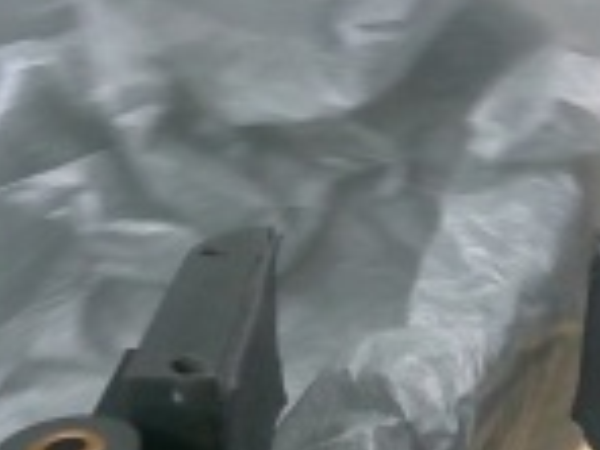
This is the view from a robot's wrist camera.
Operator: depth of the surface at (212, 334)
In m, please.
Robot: 0.080
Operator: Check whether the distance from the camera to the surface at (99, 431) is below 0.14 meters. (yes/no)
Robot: Yes.
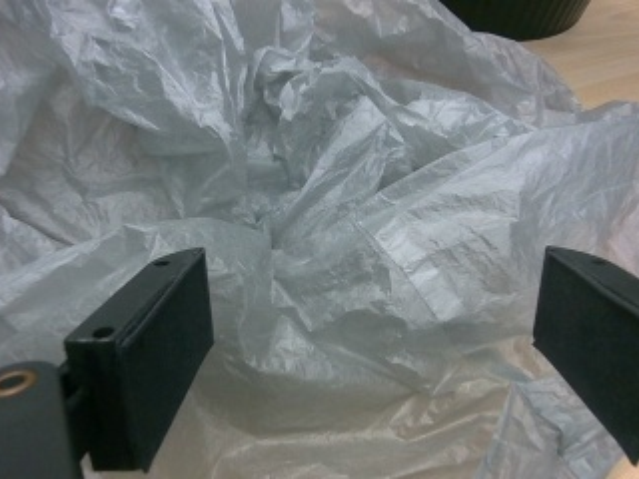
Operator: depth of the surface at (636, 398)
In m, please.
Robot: 0.065
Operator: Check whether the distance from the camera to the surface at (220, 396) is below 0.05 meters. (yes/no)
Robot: No.
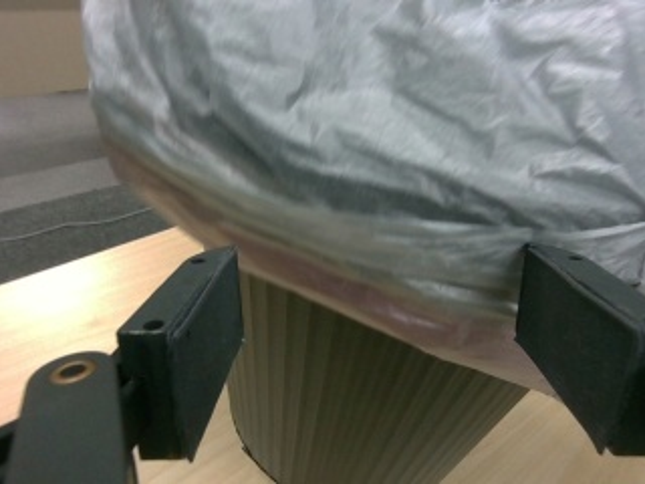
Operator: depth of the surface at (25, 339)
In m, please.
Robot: 0.360
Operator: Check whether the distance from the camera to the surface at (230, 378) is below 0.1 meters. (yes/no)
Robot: No.
